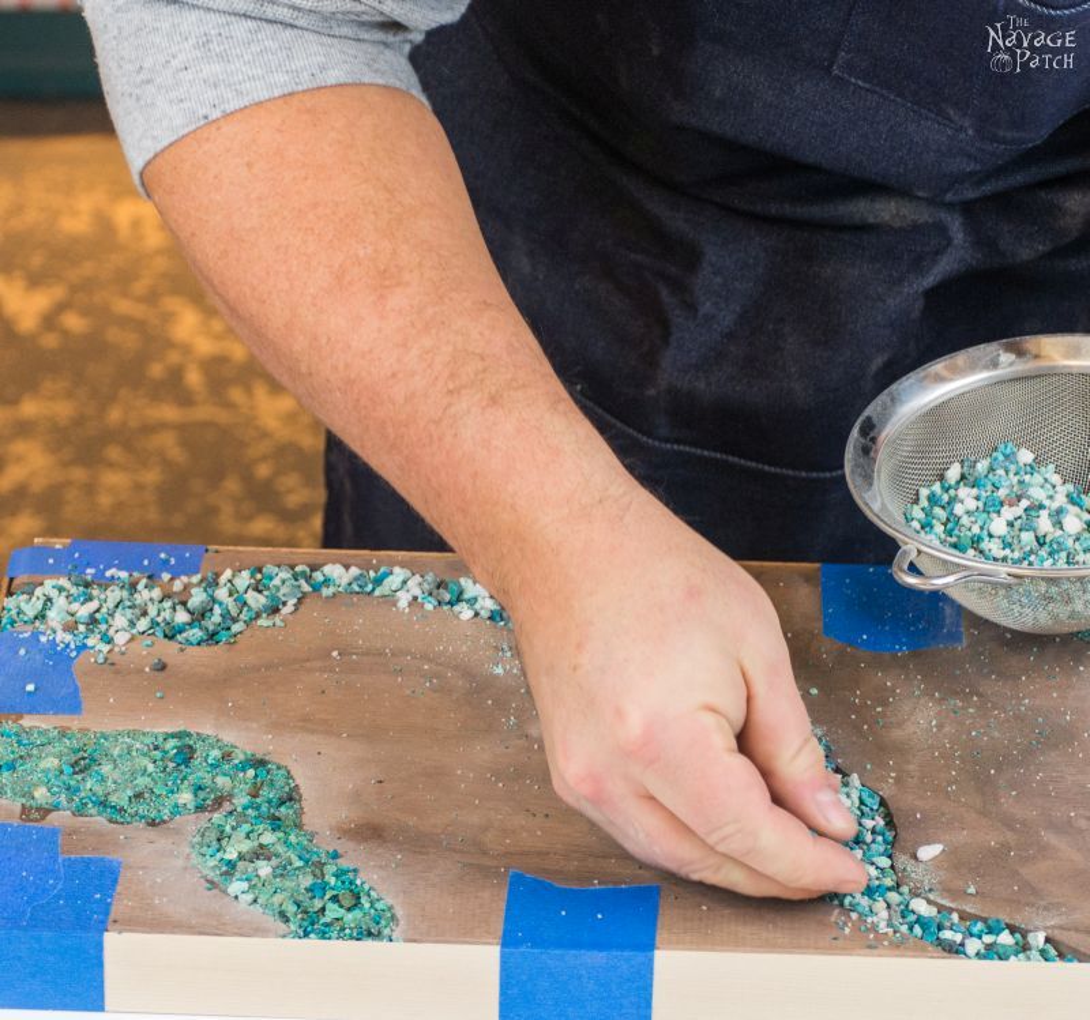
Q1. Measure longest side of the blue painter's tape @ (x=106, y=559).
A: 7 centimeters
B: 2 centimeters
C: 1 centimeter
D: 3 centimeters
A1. A

